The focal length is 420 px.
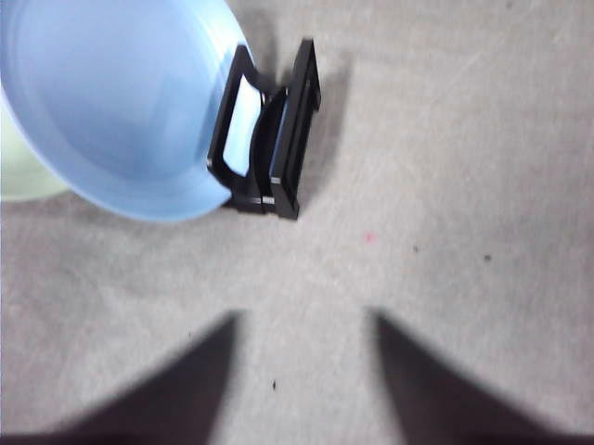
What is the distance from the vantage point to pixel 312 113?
0.367 metres

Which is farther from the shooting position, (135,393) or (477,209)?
(477,209)

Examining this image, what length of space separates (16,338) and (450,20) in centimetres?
46.7

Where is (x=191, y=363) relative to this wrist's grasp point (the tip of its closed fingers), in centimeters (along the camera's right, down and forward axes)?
(-2.6, 0.2, -3.1)

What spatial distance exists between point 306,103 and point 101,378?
0.269 m

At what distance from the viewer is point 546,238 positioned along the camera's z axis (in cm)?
32.0

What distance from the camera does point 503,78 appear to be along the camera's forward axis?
36.6 cm

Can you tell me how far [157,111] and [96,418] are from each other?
288 mm

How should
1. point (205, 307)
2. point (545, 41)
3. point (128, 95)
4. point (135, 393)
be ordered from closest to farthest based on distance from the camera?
point (135, 393) → point (128, 95) → point (205, 307) → point (545, 41)

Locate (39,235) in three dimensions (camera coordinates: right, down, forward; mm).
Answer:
(-231, 13, 367)

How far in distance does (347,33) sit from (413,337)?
0.926 ft

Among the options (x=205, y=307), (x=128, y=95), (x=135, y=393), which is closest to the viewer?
(x=135, y=393)

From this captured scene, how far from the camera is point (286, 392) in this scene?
30.7 centimetres

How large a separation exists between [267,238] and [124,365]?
0.147m

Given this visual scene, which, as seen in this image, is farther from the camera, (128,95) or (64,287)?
(64,287)

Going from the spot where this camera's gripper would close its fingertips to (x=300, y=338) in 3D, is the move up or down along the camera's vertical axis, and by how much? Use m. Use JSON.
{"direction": "down", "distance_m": 0.060}

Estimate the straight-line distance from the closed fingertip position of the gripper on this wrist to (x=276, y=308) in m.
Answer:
0.208

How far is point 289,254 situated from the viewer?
339 mm

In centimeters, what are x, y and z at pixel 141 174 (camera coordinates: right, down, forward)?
(-11.9, -3.4, 30.7)

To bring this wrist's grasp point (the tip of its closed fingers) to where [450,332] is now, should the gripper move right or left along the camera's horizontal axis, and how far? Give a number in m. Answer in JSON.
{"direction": "right", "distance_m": 0.106}

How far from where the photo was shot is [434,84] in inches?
14.63

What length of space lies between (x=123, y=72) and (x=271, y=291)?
0.195 metres

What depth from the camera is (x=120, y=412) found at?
73 millimetres

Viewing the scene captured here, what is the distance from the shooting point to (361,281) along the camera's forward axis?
0.326 m

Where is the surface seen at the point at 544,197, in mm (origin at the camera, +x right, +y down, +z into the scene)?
(188, -18, 330)

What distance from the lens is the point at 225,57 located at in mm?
348

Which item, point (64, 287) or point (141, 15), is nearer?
point (141, 15)
